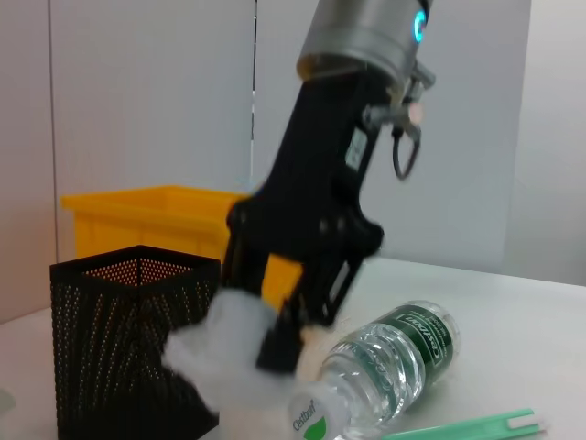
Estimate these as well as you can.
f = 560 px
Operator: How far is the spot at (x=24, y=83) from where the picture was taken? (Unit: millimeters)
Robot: 516
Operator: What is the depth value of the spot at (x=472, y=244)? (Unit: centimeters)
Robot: 79
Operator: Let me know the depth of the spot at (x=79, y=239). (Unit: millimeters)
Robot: 511
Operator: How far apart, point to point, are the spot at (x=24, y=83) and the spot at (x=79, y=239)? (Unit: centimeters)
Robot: 15
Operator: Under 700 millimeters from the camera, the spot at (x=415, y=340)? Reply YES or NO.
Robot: YES.
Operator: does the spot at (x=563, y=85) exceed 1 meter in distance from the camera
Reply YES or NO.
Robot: YES.
